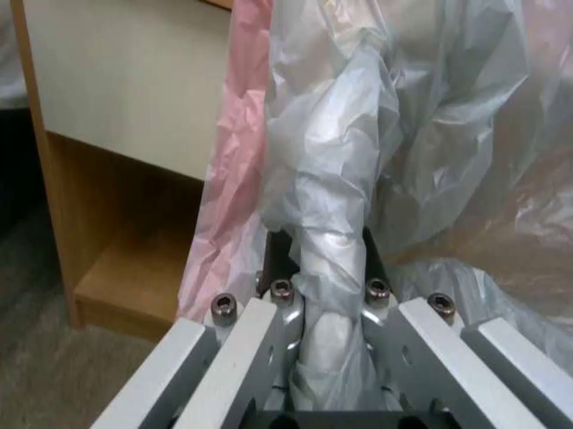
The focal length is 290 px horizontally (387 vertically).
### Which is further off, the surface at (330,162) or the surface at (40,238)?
The surface at (40,238).

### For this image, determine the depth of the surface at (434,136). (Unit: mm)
134 millimeters.

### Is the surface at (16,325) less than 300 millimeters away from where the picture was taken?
No.

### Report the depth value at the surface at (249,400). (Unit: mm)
72 millimeters.

